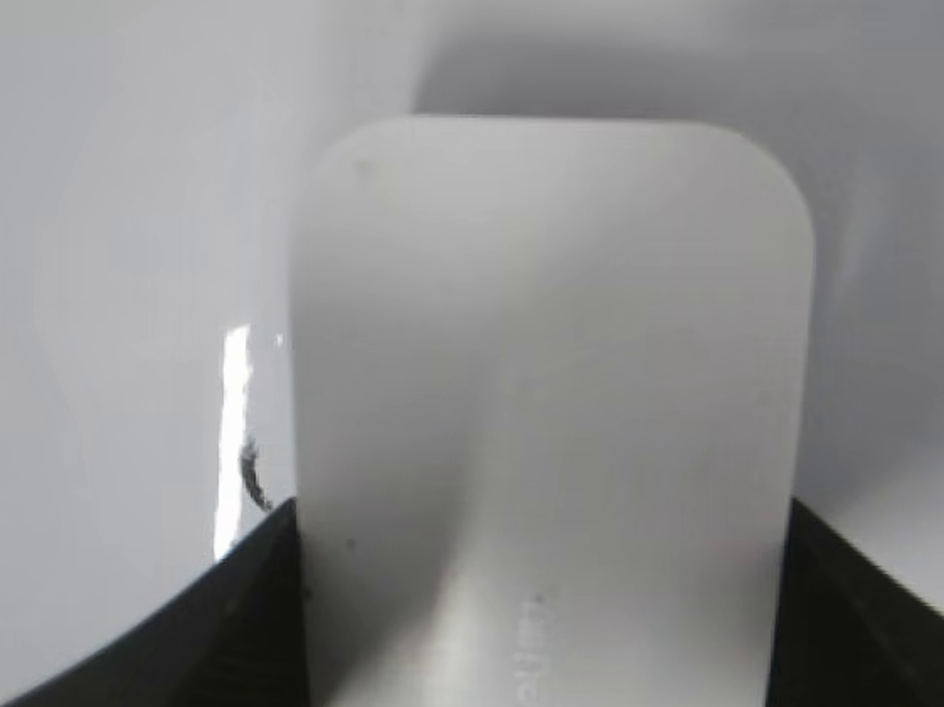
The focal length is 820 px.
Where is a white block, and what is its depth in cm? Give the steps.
Location: (549, 455)
Endpoints: (298, 462), (795, 462)
Size in the image = 795 − 298 = 497 px
Real size ≈ 6.0 cm
Distance = focal length × real size / size in the image = 820 × 6.0 / 497 = 9.9 cm
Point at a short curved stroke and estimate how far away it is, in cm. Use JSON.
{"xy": [253, 478], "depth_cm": 17.3}
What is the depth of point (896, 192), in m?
0.13
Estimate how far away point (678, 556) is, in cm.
10.2
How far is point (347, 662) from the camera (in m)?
0.11
